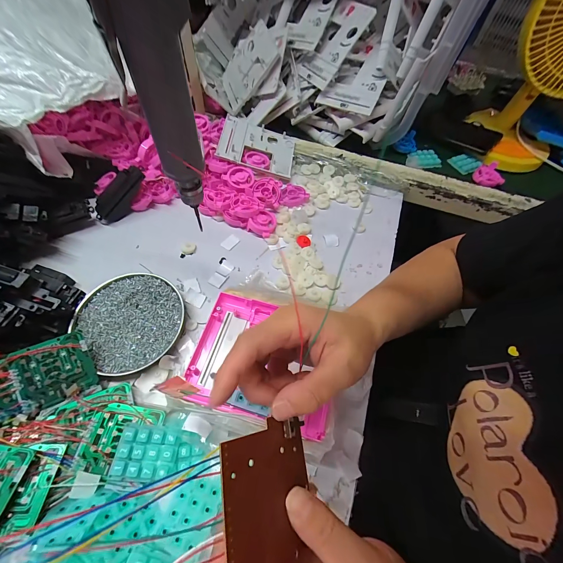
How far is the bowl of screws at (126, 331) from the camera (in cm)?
35.3
